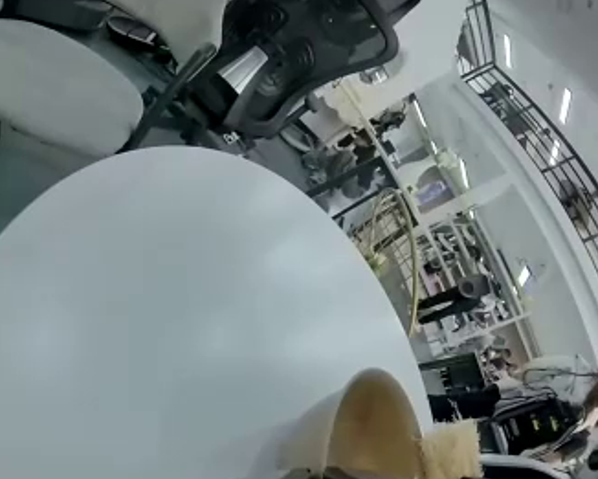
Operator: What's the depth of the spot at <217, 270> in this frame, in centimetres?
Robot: 16.8 centimetres
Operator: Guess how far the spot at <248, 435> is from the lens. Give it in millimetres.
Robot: 118 millimetres
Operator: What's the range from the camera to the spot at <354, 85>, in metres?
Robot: 3.299 metres
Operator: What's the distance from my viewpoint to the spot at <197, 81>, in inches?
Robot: 38.0 inches
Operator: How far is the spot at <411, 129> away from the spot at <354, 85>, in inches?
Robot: 81.8 inches
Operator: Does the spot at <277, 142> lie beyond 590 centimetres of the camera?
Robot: no
